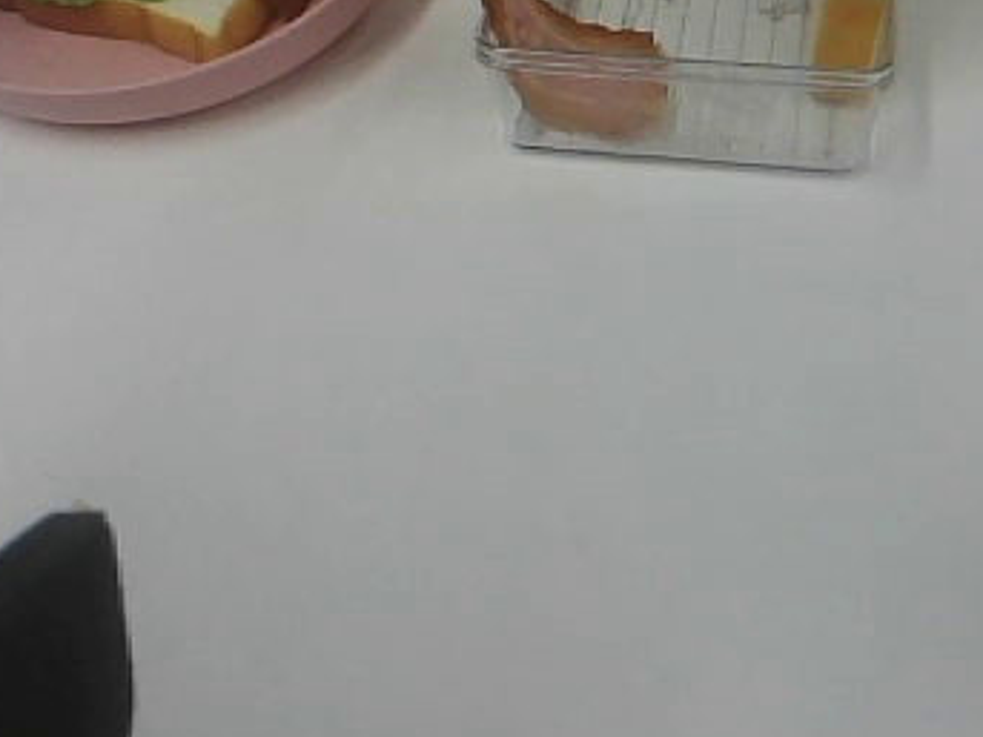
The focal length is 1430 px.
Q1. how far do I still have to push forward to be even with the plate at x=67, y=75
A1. About 40.8 cm, forward only.

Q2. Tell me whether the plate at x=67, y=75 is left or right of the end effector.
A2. left

